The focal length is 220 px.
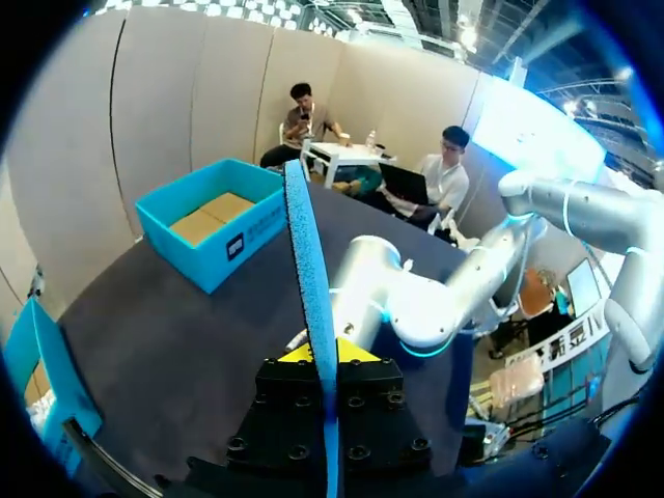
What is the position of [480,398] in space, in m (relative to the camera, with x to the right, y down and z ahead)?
(1.068, 1.026, 1.023)

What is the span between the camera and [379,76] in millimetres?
1603

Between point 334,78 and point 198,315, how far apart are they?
2.67 meters

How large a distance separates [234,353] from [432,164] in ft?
5.87

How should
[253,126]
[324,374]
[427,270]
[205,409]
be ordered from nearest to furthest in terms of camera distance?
[324,374]
[205,409]
[427,270]
[253,126]

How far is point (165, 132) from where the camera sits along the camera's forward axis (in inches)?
44.20

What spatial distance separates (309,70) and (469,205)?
2109 millimetres

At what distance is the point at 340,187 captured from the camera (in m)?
1.58

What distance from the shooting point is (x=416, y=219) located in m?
1.33

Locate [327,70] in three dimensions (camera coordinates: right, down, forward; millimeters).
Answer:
(-33, -2058, 1812)

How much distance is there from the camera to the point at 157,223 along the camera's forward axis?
0.36 meters

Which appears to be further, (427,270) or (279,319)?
(427,270)

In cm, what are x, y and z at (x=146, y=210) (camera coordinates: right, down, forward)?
(-49.6, -12.0, 43.1)

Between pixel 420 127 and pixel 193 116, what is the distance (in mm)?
1999

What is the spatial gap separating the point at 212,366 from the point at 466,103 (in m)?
2.25

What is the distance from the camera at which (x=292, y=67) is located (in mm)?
1626

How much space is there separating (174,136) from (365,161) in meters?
1.57

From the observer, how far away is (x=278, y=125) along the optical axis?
2105 millimetres

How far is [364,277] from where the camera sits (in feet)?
1.04

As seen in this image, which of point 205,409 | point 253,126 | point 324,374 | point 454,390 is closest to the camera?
point 324,374

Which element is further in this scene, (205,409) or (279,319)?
(279,319)

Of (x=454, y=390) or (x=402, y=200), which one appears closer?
(x=454, y=390)

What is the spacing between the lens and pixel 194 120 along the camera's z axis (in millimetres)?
1329
